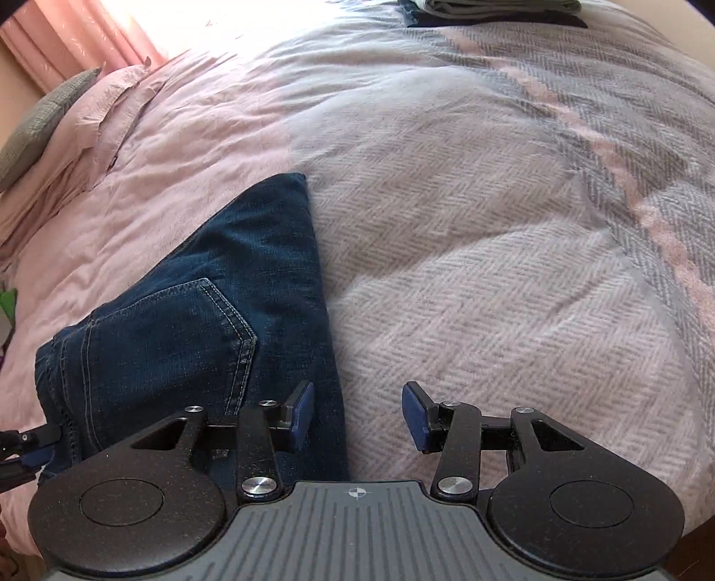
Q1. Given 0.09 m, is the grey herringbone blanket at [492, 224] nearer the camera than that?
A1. no

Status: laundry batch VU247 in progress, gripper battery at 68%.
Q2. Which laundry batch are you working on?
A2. Batch VU247

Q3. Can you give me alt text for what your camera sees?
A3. A robot gripper reaches towards folded dark denim on a bed with pink and grey bedding.

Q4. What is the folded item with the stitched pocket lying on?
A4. The bed

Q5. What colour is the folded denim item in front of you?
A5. The folded denim item is dark blue.

